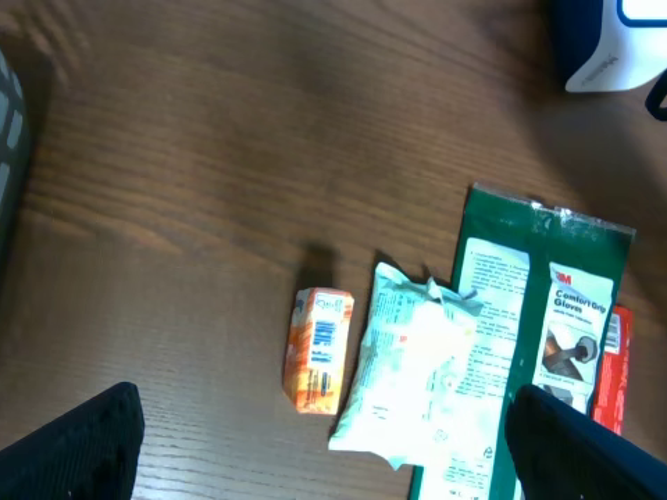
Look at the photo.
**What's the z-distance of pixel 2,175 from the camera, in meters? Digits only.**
0.241

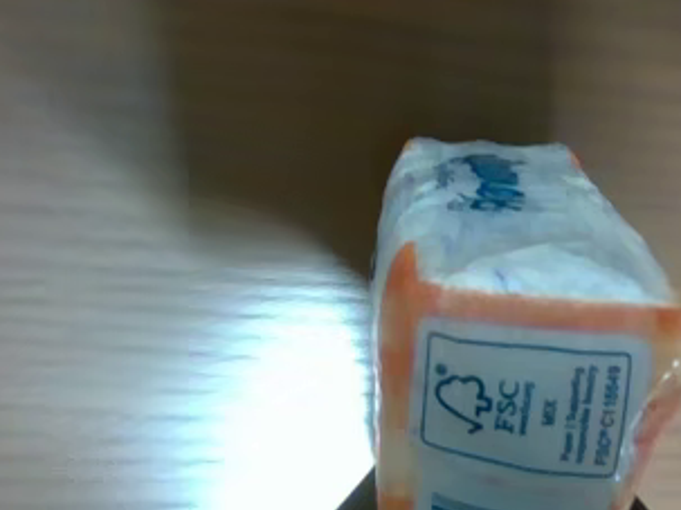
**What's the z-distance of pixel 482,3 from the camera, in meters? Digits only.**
0.106

